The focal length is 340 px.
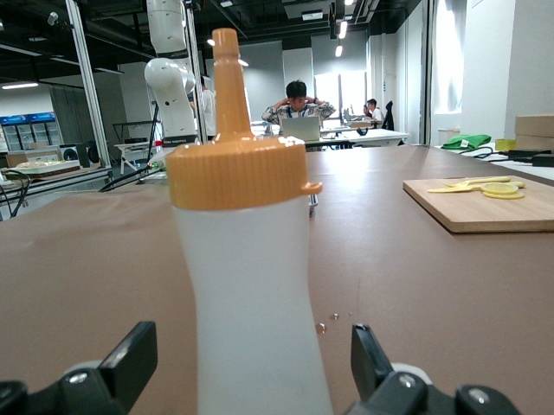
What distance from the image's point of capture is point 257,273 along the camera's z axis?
0.371 ft

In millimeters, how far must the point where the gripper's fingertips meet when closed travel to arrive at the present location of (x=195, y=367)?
104

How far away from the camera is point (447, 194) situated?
0.612 metres

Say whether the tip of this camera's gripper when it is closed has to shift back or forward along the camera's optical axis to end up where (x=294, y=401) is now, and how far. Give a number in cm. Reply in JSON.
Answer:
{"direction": "back", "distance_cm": 3.7}

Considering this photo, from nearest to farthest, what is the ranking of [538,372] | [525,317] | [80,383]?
[80,383] → [538,372] → [525,317]

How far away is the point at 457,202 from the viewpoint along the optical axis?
54.6 cm

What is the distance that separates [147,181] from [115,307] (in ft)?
2.918

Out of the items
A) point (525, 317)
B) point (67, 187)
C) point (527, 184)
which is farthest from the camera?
point (67, 187)

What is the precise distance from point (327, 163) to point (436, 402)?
4.000 feet

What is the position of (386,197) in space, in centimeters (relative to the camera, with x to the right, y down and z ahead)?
(22.1, -2.4, 68.9)

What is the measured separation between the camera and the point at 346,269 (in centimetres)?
37.8

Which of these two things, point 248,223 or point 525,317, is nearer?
point 248,223

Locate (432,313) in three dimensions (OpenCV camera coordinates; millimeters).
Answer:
(129, 88, 281)

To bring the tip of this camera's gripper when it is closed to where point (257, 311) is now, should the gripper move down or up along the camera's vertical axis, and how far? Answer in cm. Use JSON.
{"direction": "up", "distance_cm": 2.4}

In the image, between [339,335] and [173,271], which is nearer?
[339,335]

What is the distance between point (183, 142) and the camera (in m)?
1.150

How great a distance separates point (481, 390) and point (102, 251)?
513 mm

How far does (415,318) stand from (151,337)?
0.711 feet

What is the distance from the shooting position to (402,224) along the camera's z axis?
20.21 inches

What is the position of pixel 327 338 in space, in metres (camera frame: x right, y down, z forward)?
(0.037, 0.100, 0.259)

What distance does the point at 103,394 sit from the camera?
0.319 feet

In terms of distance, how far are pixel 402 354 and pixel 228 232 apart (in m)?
0.189

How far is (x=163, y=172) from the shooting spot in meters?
1.139

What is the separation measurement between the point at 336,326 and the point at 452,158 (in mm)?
1089

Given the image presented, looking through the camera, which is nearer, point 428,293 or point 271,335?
point 271,335

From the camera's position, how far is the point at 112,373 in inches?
4.45

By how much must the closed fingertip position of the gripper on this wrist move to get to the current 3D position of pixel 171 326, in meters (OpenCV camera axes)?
(-0.083, 0.043, 0.127)
